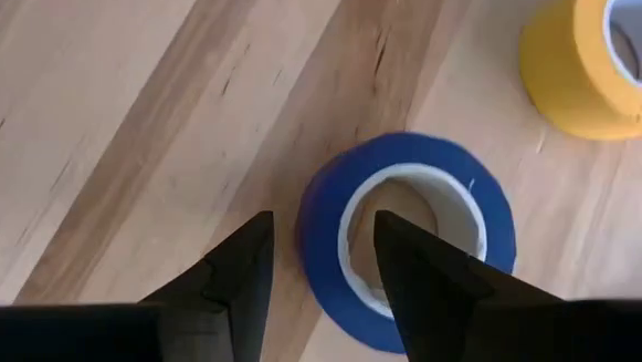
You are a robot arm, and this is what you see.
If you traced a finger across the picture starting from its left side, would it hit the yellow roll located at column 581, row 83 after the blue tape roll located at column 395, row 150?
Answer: Yes
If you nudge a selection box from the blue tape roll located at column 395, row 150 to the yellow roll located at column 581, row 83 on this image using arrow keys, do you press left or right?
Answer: Right
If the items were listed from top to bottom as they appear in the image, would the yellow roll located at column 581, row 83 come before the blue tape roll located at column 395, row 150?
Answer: Yes
